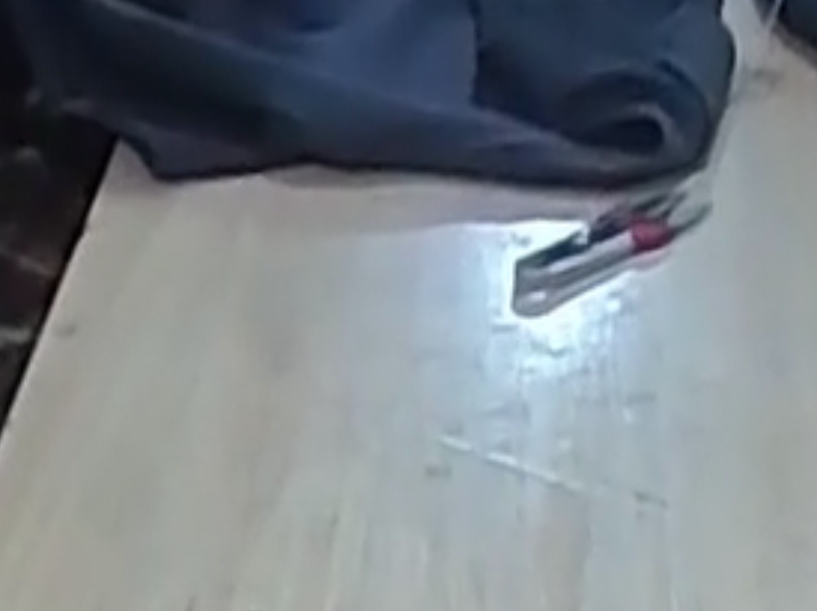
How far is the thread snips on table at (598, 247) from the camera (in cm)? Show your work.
Opposite edges: (511, 301), (708, 201)
True size ≈ 8.4 cm
Size in the image = sqrt((708 - 511)^2 + (301 - 201)^2) = 221 px
Focal length ≈ 1940 px
Distance = focal length * true size / size in the image = 1940 * 8.4 / 221 = 73.7 cm
